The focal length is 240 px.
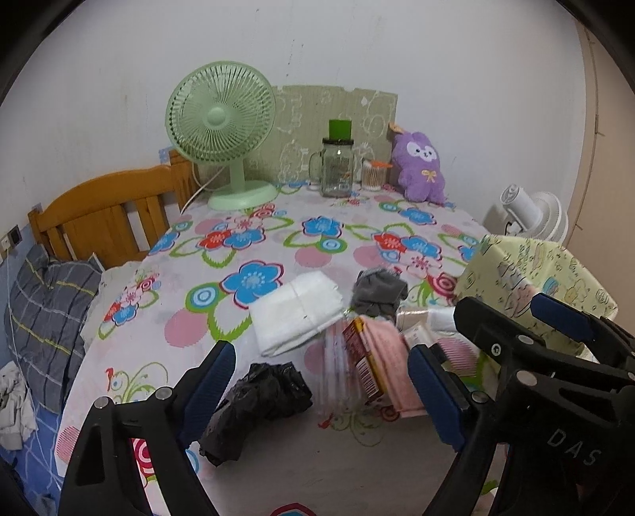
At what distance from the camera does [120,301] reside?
0.867ft

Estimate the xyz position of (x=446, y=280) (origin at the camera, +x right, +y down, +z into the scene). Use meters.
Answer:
(0.180, 0.004, 0.317)

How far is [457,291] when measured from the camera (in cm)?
27.1

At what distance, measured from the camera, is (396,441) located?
0.154m

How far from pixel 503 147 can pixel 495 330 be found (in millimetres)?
925

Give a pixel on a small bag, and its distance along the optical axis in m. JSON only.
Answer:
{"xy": [256, 409], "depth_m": 0.147}

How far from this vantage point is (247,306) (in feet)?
0.894

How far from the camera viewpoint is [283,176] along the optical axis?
64.4 cm

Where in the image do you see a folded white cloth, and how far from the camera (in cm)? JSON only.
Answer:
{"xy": [296, 314], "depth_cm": 22.2}

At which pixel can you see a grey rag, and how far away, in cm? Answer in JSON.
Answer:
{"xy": [379, 292], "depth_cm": 24.3}

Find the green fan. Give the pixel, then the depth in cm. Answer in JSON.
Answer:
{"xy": [222, 131], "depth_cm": 35.8}

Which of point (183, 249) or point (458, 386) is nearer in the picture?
point (458, 386)

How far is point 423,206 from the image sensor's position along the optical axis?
21.51 inches

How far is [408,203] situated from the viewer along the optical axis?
0.555 meters

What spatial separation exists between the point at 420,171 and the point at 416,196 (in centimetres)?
6.8

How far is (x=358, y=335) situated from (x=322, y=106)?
0.605m

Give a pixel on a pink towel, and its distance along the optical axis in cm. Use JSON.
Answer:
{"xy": [391, 365], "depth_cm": 16.4}

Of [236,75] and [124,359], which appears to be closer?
[124,359]

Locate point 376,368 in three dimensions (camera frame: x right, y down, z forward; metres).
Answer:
(0.041, 0.067, 0.167)

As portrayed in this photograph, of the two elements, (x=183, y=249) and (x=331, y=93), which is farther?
(x=331, y=93)

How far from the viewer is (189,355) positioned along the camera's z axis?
0.700 feet

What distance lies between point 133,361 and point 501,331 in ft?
1.014
